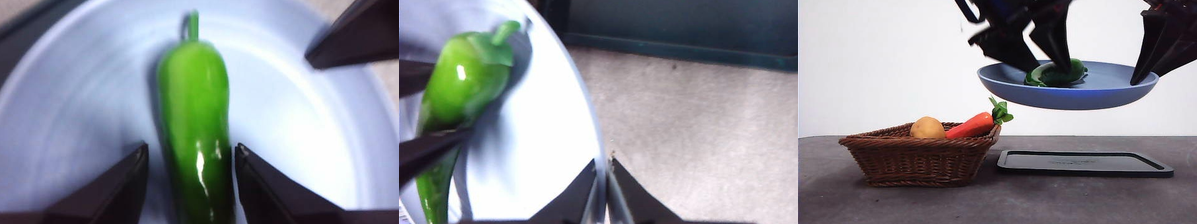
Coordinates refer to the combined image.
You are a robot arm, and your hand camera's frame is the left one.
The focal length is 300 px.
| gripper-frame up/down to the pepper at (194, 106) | Up: 0.02 m |
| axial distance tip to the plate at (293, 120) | 0.05 m |
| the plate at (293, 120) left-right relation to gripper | Right |
